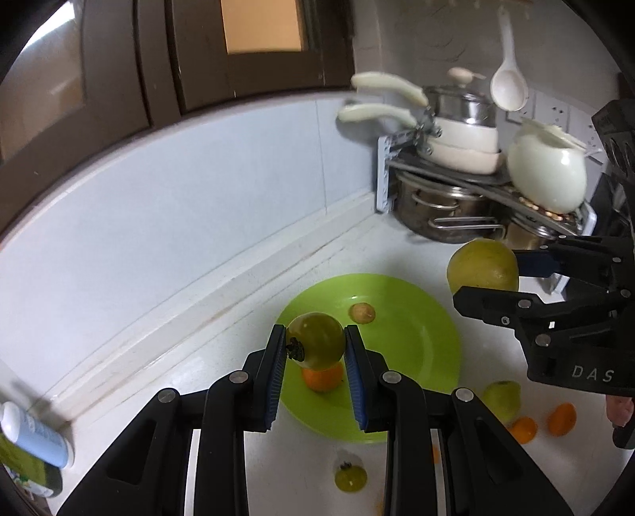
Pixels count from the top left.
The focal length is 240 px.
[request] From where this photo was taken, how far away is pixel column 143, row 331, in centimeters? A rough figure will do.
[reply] 25cm
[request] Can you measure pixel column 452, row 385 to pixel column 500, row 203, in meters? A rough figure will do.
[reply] 0.34m
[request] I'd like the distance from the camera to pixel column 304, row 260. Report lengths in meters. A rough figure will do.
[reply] 0.40m
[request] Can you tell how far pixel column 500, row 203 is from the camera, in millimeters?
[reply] 337mm
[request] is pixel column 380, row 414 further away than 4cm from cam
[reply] yep
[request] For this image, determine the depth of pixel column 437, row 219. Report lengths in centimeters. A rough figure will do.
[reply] 33cm
